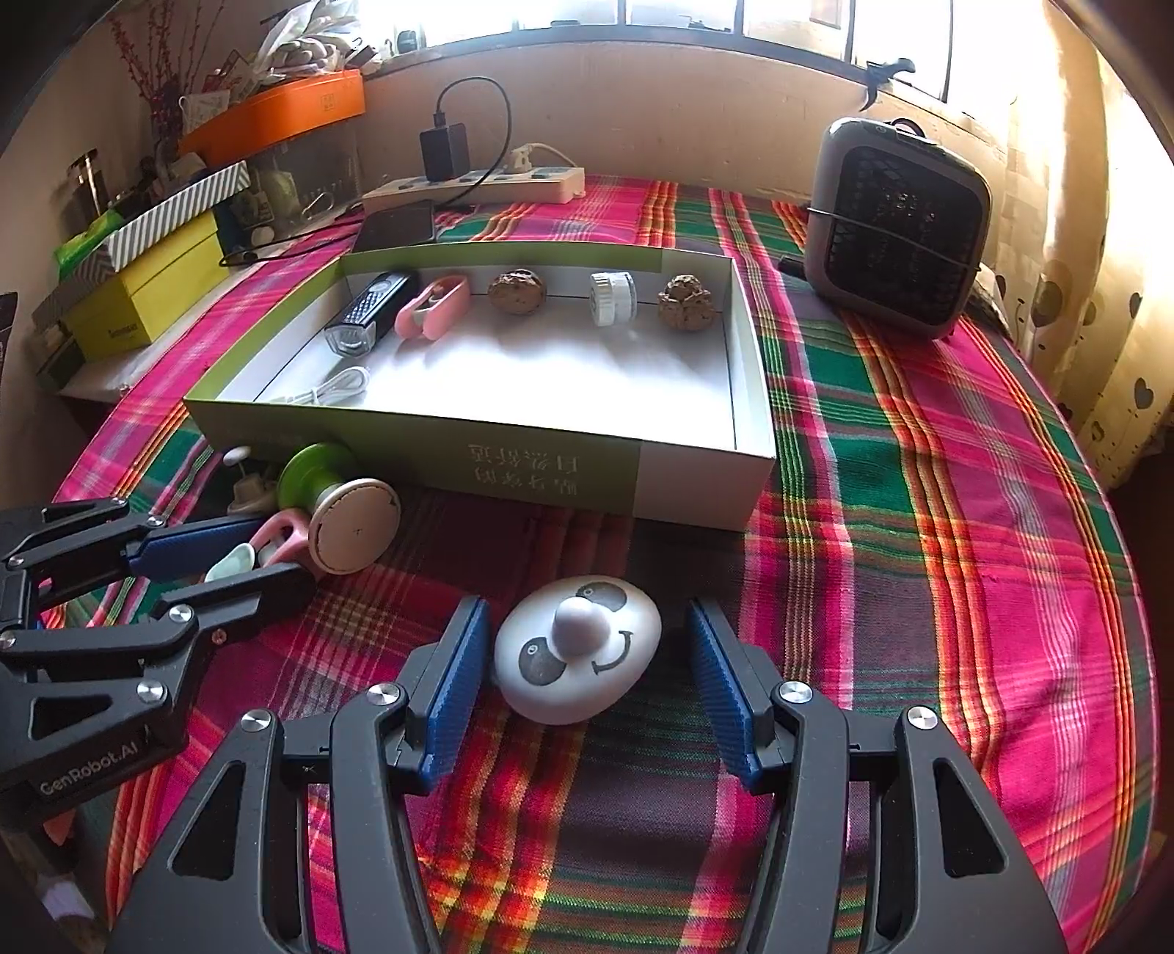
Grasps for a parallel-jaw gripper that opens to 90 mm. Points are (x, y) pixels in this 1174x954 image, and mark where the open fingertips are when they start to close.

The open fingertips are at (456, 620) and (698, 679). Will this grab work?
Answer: Yes

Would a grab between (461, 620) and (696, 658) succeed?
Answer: Yes

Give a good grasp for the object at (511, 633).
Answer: [[451, 662], [698, 635]]

